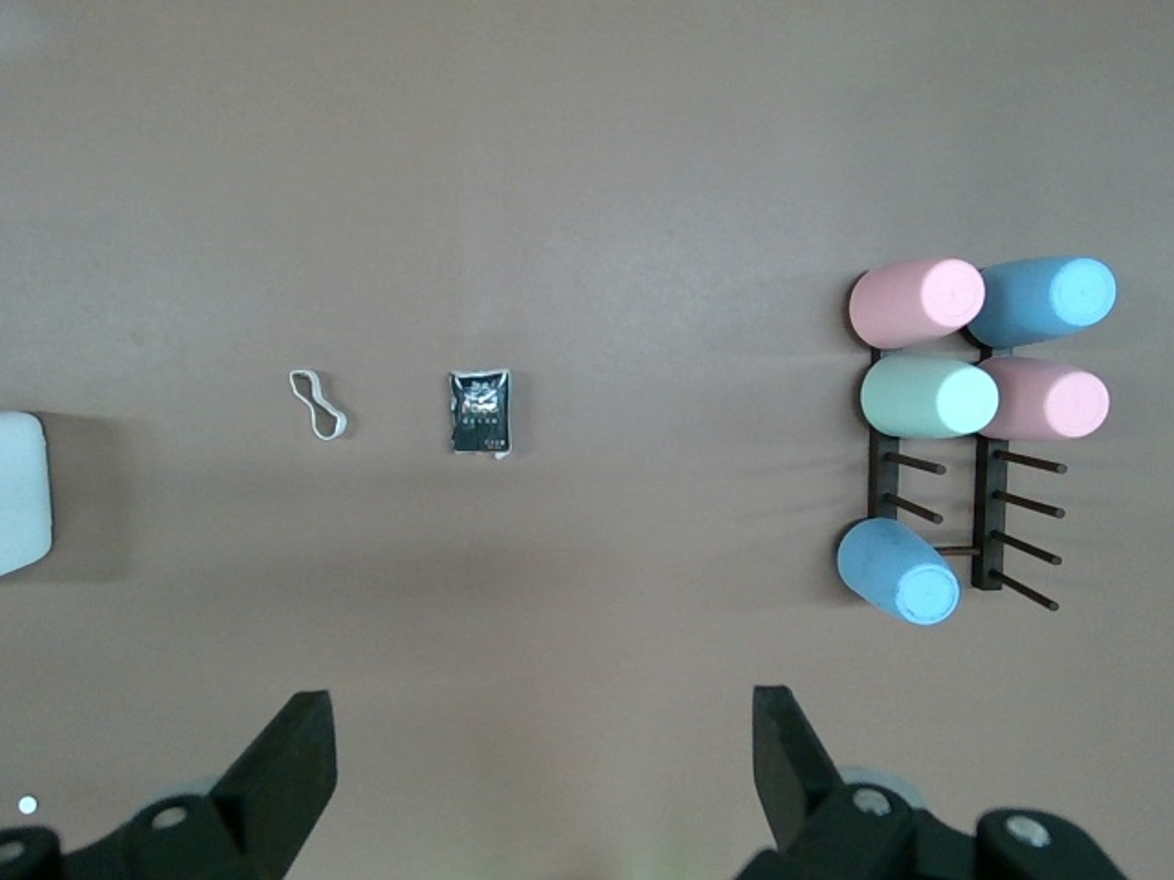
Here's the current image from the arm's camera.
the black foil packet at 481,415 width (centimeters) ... 5.2
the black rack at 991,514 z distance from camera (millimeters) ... 681
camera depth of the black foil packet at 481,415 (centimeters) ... 64.7
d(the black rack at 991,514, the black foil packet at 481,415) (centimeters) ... 49.6
